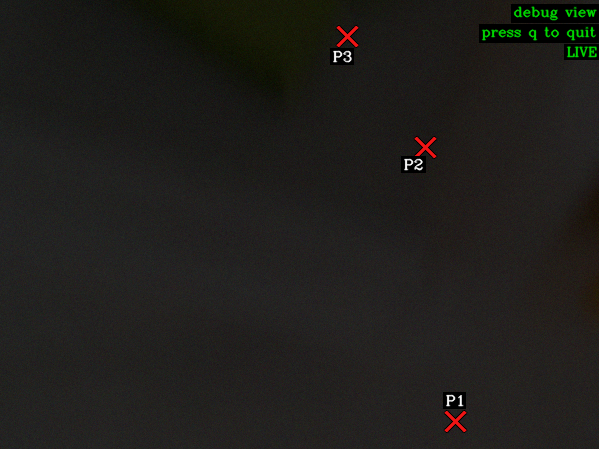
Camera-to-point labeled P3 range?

20.2cm

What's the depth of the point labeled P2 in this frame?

20.1cm

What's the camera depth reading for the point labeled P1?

19.9cm

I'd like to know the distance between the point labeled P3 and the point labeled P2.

3.1cm

